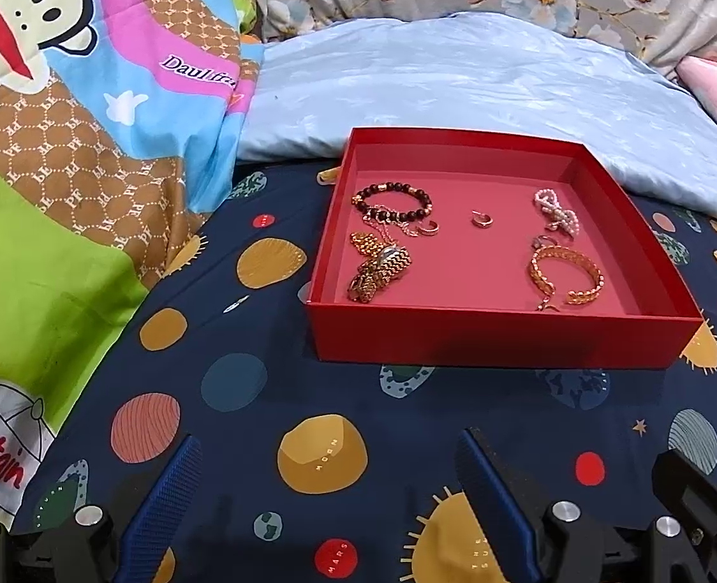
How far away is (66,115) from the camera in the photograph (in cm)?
27.0

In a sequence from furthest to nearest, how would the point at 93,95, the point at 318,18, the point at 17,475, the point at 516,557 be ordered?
the point at 318,18
the point at 93,95
the point at 17,475
the point at 516,557

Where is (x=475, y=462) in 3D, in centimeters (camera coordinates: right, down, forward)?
(3.1, 4.3, 9.1)

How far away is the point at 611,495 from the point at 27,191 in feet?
1.445

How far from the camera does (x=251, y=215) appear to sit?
0.349 m

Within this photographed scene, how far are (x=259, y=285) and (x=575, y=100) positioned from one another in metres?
0.563

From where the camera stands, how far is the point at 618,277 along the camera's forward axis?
0.870 feet

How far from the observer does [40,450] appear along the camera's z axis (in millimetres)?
186

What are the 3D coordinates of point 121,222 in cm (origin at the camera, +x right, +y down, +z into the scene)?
(-19.6, -6.2, 28.2)

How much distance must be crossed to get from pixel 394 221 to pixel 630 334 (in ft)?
0.663

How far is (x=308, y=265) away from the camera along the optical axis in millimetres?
290

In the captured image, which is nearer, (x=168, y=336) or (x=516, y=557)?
(x=516, y=557)

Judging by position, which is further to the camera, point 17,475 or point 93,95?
point 93,95

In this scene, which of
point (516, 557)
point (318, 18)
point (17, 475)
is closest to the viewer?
point (516, 557)

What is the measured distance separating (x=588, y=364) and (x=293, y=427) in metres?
0.176

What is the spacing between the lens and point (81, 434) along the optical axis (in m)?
0.190

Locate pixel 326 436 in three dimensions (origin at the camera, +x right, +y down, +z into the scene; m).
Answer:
(-0.016, 0.074, 0.192)

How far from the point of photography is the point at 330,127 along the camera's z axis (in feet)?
1.283

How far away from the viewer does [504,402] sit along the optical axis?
0.653ft

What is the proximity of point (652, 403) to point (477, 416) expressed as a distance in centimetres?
12.2

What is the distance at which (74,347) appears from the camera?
0.713 ft

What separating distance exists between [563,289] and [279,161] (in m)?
0.318

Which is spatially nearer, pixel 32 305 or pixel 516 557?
pixel 516 557
